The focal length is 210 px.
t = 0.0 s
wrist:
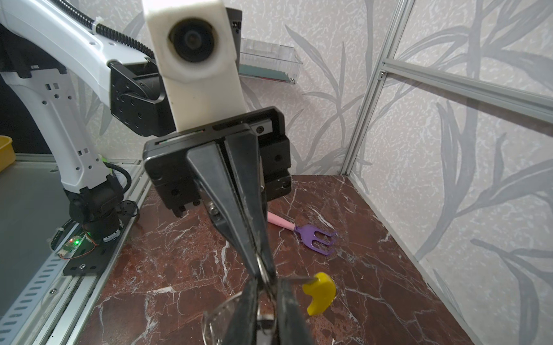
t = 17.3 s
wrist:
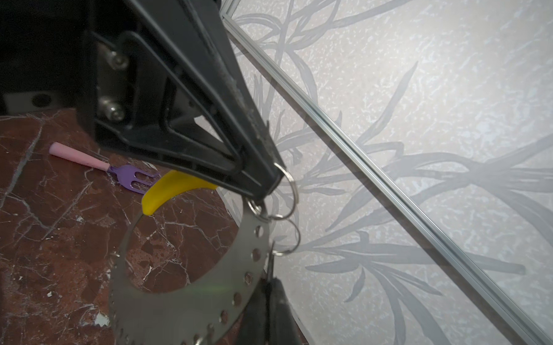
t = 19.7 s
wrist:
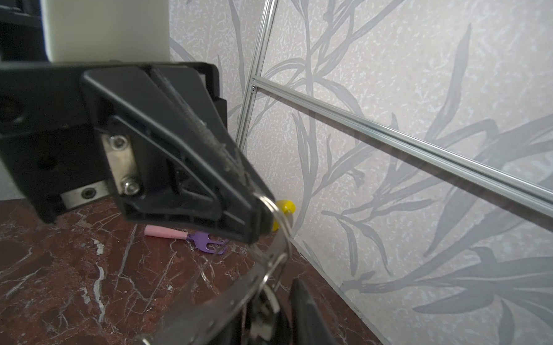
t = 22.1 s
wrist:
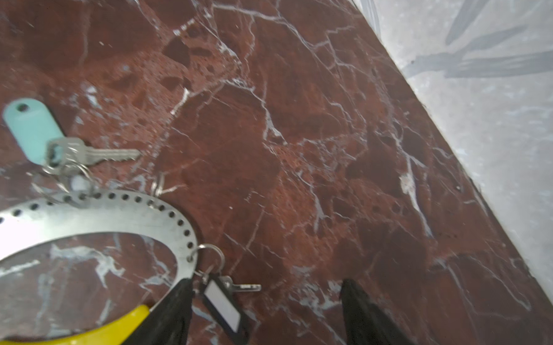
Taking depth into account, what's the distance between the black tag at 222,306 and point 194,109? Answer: It's about 0.143 m.
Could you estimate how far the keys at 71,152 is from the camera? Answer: 0.133 m.
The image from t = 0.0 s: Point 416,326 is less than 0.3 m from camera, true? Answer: nope
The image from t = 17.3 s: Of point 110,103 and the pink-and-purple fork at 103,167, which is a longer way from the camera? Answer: The pink-and-purple fork at 103,167 is deeper.
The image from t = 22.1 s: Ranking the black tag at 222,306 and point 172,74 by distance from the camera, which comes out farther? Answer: It's point 172,74.
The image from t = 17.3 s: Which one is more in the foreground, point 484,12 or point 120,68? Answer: Point 120,68 is closer to the camera.
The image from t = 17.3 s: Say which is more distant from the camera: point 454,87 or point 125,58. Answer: Point 454,87 is more distant.
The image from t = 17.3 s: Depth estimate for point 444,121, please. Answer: Around 0.441 m.
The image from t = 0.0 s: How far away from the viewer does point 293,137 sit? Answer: It's about 0.800 m away.
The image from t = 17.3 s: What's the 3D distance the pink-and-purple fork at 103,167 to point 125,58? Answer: Just about 0.515 m.
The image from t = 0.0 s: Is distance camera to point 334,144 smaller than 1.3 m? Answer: yep
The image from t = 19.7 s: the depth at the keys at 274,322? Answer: Maybe 0.068 m.
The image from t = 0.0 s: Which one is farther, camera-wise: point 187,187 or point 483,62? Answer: The more distant is point 483,62.
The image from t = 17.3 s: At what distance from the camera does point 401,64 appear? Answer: That's 0.474 m.
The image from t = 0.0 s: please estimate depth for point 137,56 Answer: It's roughly 0.243 m from the lens.
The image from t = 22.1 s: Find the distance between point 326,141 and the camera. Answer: Approximately 0.217 m.
